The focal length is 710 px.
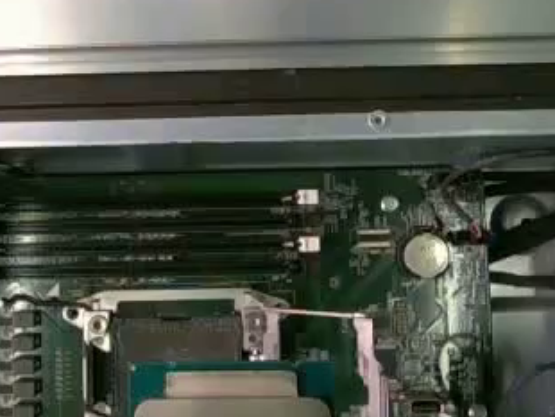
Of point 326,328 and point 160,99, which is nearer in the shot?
point 160,99

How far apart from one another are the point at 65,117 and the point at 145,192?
150 millimetres

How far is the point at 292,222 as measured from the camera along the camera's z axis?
0.323 m

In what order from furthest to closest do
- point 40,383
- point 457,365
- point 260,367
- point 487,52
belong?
point 487,52 > point 457,365 > point 40,383 > point 260,367

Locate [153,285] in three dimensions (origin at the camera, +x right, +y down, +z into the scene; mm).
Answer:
(-57, 35, 321)

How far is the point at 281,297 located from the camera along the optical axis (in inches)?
12.88

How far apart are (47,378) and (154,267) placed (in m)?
0.070

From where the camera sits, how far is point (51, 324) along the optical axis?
0.315m

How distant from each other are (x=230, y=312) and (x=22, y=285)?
96mm

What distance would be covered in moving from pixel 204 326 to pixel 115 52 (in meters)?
0.144

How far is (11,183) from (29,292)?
0.051 meters

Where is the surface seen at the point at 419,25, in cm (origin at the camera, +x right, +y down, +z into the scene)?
(7.1, -9.2, 36.4)

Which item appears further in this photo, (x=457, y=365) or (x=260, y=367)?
(x=457, y=365)

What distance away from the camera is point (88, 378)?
0.311 metres

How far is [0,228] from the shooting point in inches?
12.24

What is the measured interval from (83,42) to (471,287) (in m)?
0.222

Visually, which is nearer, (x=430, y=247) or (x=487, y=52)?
(x=430, y=247)

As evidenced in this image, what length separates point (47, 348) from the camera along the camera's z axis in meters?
0.314

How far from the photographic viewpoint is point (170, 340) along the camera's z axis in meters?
0.317

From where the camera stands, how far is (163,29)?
0.353m

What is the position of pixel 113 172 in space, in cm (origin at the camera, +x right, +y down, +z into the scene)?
(-7.6, -1.6, 32.1)

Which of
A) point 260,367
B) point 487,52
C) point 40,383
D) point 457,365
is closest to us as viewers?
point 260,367

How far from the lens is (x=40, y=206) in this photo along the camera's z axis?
0.316 metres
